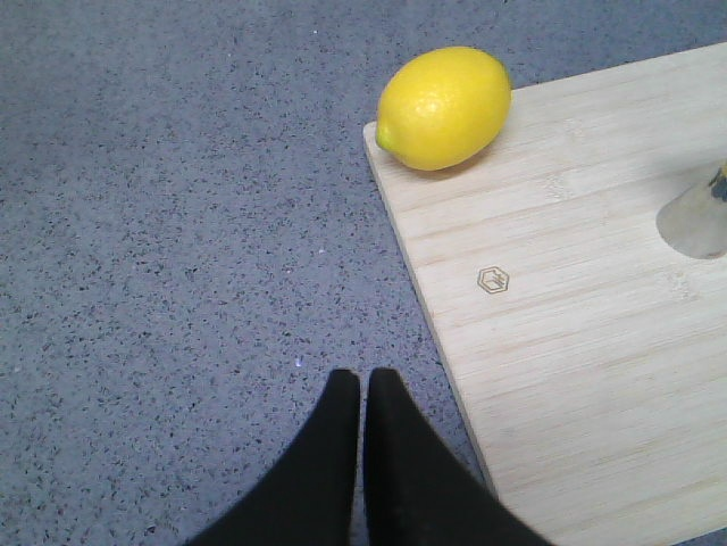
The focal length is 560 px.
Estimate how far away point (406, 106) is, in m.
0.31
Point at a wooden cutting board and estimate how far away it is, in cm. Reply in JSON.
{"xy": [579, 332], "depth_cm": 28.9}
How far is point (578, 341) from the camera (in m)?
0.29
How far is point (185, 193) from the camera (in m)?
0.37
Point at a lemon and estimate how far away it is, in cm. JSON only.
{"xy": [445, 105], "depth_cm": 30.3}
